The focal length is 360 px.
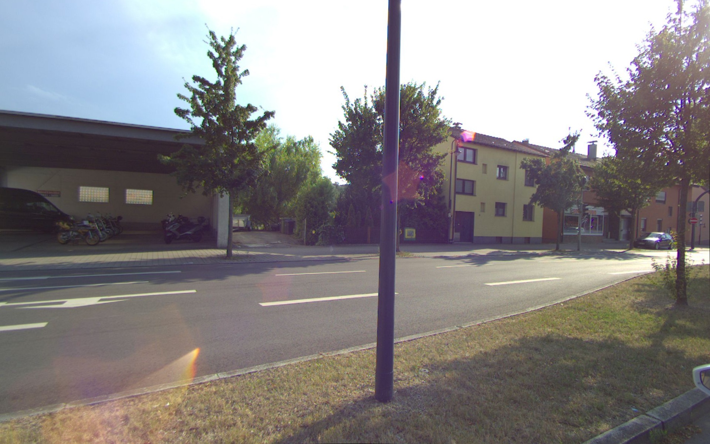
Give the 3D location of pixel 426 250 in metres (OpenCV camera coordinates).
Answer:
(3.64, 1.31, 19.15)

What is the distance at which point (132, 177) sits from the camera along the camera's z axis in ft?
105

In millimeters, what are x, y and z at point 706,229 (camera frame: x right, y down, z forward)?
(45182, 586, 47211)

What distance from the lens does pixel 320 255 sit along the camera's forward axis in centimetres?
1514

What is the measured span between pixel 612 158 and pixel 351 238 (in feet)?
52.5

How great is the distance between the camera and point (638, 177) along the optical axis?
6.75m

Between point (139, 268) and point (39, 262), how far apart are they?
10.8 ft

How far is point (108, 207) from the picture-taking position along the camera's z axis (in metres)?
31.3

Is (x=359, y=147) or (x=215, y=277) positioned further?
(x=359, y=147)

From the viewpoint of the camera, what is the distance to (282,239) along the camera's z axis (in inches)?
796

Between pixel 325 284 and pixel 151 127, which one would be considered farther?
pixel 151 127

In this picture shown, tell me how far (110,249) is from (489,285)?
1426cm

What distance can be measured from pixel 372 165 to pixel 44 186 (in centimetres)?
2878

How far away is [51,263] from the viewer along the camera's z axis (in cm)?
1085

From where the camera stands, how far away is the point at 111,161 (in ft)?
82.0

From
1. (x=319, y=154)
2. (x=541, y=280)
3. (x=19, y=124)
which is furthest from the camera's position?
(x=319, y=154)

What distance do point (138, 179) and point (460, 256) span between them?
29.0 m

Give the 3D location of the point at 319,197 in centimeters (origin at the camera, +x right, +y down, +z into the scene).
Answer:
(-257, -173, 2424)

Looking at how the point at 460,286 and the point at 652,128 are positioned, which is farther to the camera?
the point at 460,286

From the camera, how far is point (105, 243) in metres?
16.5

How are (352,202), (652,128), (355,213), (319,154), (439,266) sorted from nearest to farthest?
(652,128) → (439,266) → (355,213) → (352,202) → (319,154)

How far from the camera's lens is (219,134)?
44.0ft

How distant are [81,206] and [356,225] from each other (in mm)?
24528
